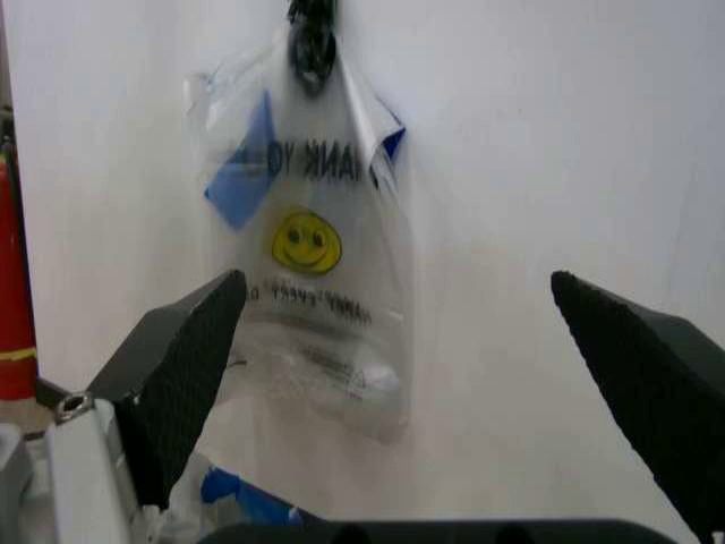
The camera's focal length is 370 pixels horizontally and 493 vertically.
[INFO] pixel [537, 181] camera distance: 0.389 metres
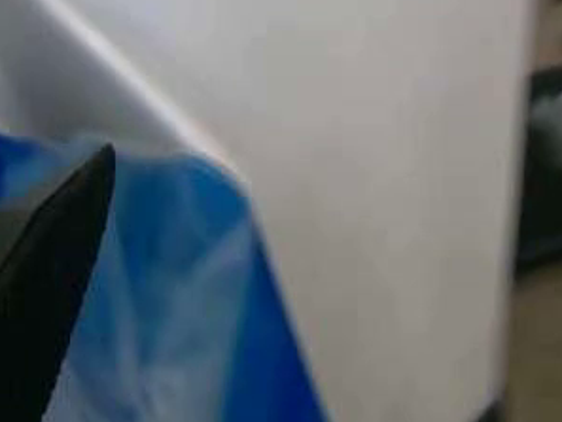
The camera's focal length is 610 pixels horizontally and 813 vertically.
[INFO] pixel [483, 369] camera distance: 0.640 metres
